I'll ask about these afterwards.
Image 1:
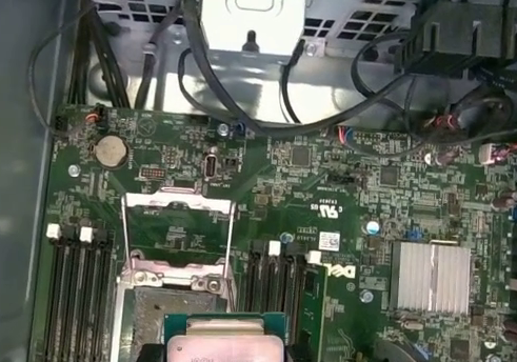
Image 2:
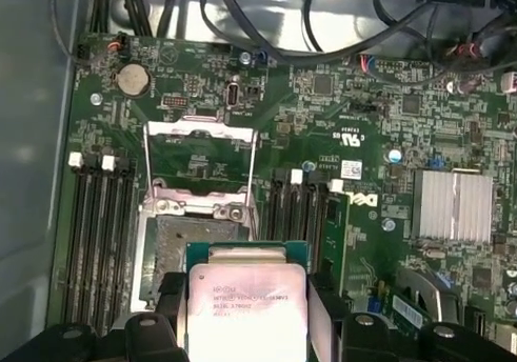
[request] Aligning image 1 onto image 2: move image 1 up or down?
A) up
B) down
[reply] A)
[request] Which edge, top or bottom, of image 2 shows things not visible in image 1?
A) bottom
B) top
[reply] A)
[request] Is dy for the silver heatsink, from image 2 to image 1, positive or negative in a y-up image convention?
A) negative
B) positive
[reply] A)
